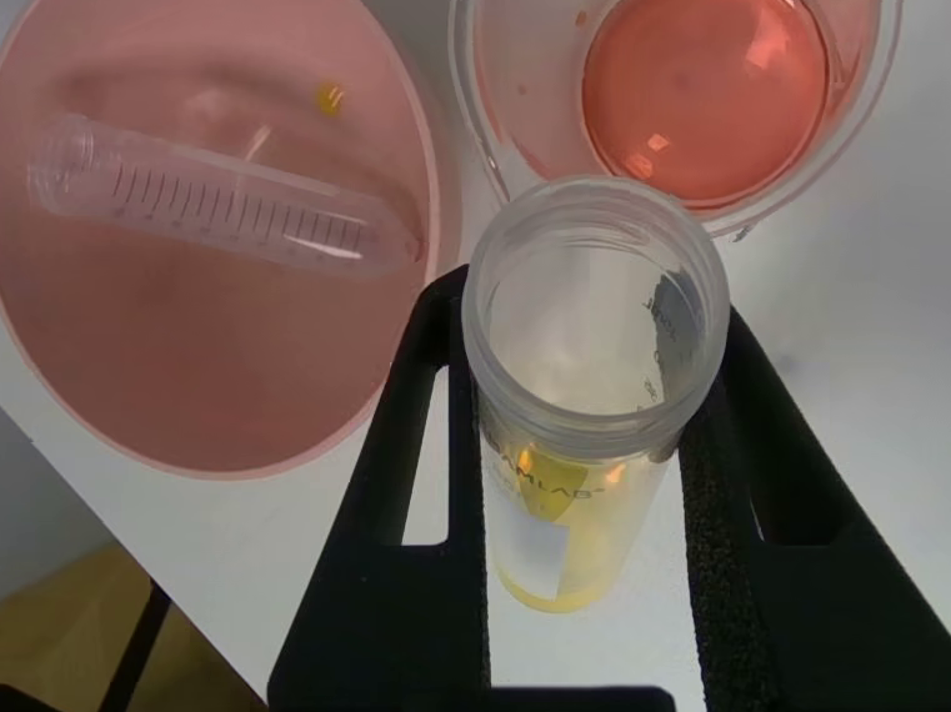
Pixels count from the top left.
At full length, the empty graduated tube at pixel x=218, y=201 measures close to 0.116 meters.
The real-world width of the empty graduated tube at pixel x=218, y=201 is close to 0.029 meters.
